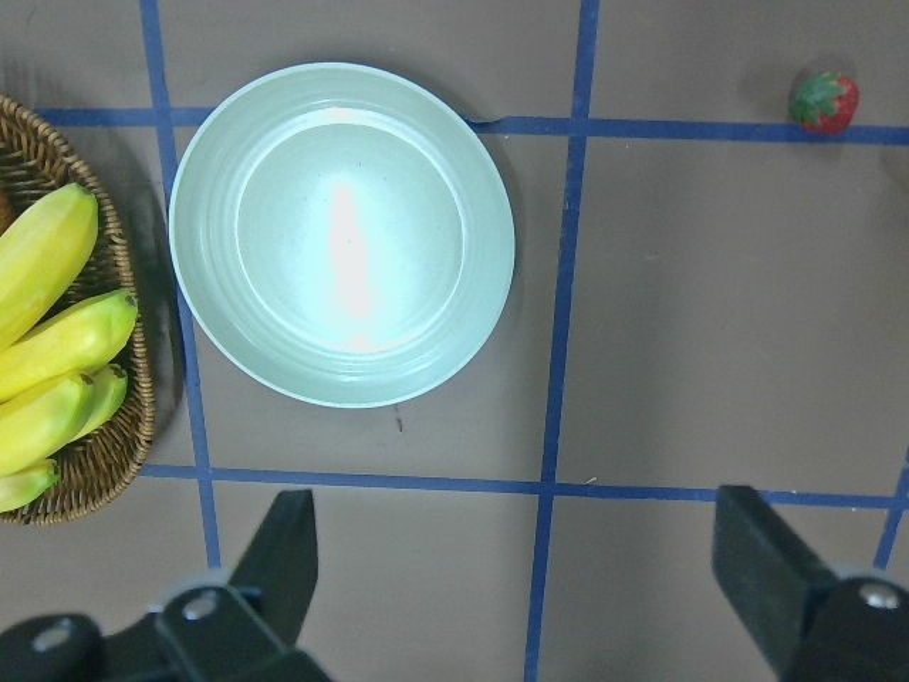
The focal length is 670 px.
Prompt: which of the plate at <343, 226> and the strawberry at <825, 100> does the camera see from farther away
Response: The plate.

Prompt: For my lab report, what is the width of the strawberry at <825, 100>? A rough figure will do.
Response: 3cm.

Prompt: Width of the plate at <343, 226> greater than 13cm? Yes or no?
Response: Yes.

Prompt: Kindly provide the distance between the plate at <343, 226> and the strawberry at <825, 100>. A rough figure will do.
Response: 27cm.

